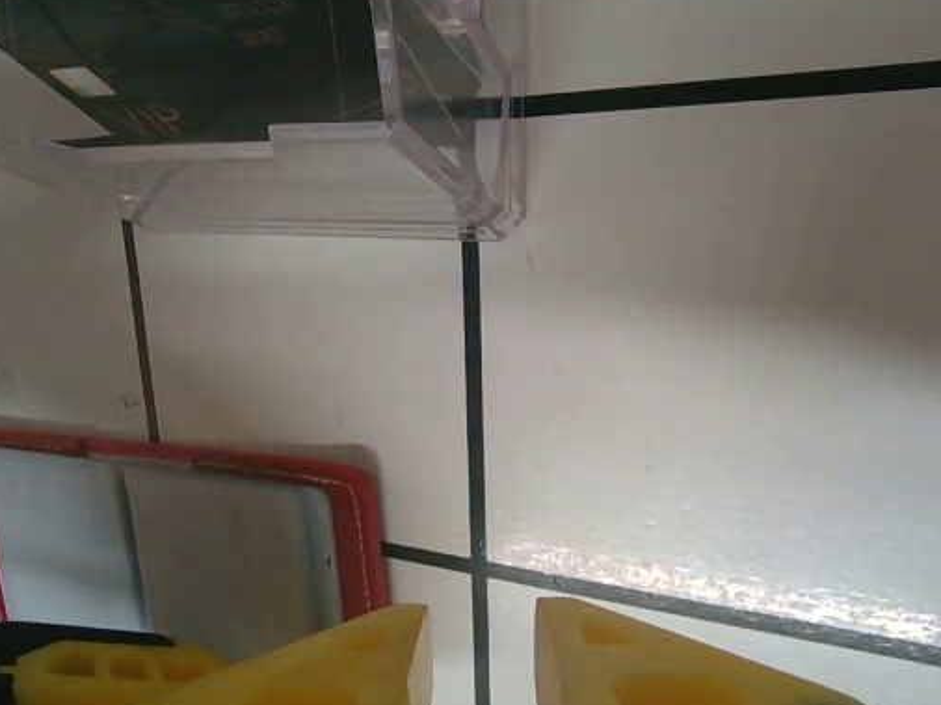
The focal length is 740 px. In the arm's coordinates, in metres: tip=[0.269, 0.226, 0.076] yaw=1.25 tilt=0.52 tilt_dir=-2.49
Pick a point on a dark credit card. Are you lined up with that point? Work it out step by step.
Dark credit card: pixel (170, 8)
Going straight down, the gripper lands at: (617, 483)
Gap right in the image ≈ -0.062 m
Gap up in the image ≈ 0.089 m
Image right, in the arm's axes = (cos(yaw), sin(yaw)) = (cos(1.25), sin(1.25)) = (0.315, 0.949)
Image up, in the arm's axes = (-sin(yaw), cos(yaw)) = (-0.949, 0.315)
Move = gap right × image right + gap up × image up = -0.062 × (0.315, 0.949) + 0.089 × (-0.949, 0.315) = (-0.104, -0.031) m
Target = tip + move = (0.269, 0.226) + (-0.104, -0.031) = (0.165, 0.195) m
Distance to move = √((-0.104)² + (-0.031)²) = 0.109 m
Lined up (within 0.02 m)? 0.109 ≥ 0.02, so no
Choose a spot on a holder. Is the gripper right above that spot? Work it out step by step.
Holder: pixel (170, 531)
Going straight down, the gripper lands at: (617, 483)
Gap right in the image ≈ -0.120 m
Gap up in the image ≈ -0.026 m
Image right, in the arm's axes = (cos(yaw), sin(yaw)) = (cos(1.25), sin(1.25)) = (0.315, 0.949)
Image up, in the arm's axes = (-sin(yaw), cos(yaw)) = (-0.949, 0.315)
Move = gap right × image right + gap up × image up = -0.120 × (0.315, 0.949) + (-0.026) × (-0.949, 0.315) = (-0.013, -0.122) m
Target = tip + move = (0.269, 0.226) + (-0.013, -0.122) = (0.256, 0.104) m
Distance to move = √((-0.013)² + (-0.122)²) = 0.123 m
Lined up (within 0.02 m)? 0.123 ≥ 0.02, so no
